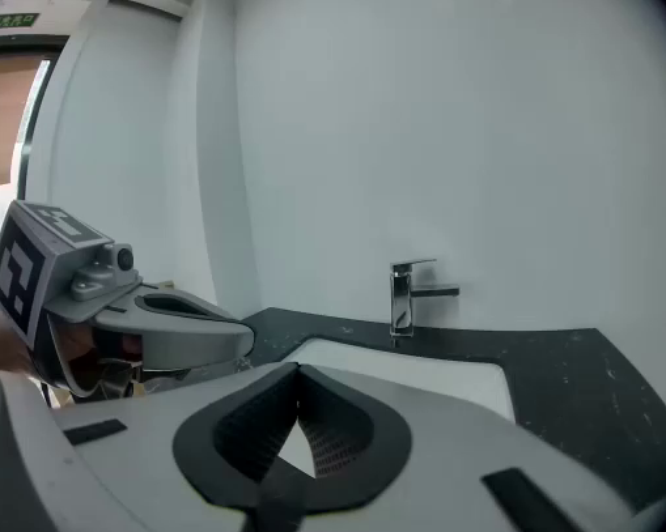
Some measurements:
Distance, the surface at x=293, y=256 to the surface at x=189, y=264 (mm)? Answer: 417
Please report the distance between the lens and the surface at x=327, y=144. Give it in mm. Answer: 518
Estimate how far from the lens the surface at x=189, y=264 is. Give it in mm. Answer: 636
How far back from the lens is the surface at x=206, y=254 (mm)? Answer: 563
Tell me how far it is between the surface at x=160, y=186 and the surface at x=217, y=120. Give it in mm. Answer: 388
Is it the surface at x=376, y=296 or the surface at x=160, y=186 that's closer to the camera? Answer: surface at x=376, y=296
